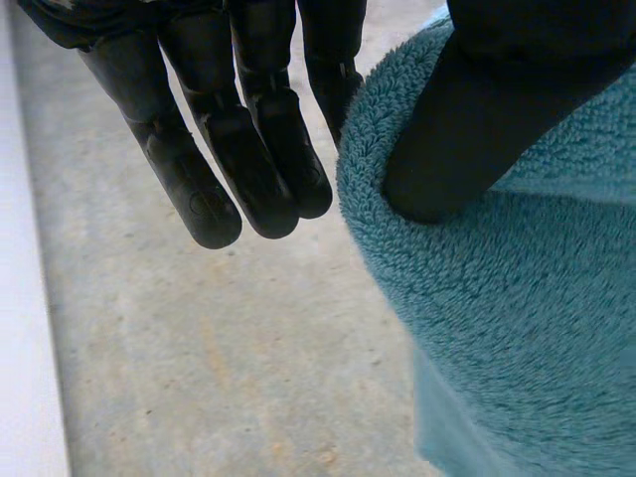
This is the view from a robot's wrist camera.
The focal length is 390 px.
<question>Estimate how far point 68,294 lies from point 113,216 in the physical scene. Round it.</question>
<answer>That's roughly 15 cm.</answer>
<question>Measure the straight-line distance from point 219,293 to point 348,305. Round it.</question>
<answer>About 20 cm.</answer>
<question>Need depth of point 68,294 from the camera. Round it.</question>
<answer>It's 62 cm away.</answer>
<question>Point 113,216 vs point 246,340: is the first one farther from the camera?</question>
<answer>yes</answer>
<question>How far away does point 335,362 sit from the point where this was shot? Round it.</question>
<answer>56 cm, roughly.</answer>
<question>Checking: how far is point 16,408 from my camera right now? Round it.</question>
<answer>It's roughly 48 cm from the lens.</answer>
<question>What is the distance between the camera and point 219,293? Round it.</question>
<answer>Looks like 61 cm.</answer>
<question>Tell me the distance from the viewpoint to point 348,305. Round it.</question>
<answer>Estimated at 60 cm.</answer>
